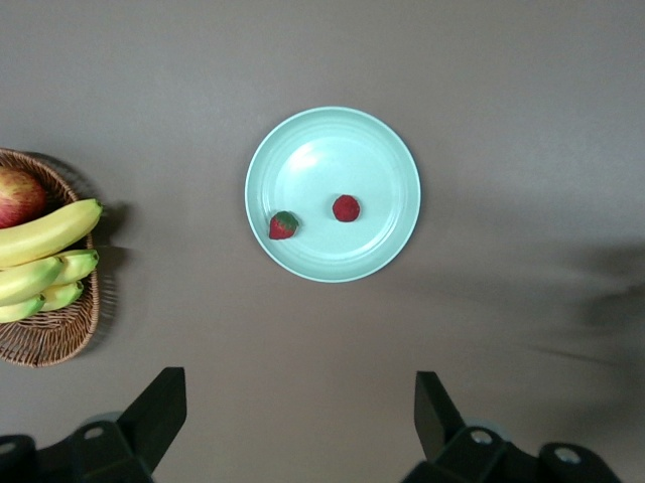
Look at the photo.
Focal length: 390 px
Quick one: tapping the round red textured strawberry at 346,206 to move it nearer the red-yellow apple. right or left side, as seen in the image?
Right
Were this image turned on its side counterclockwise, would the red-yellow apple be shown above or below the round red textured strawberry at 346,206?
Below
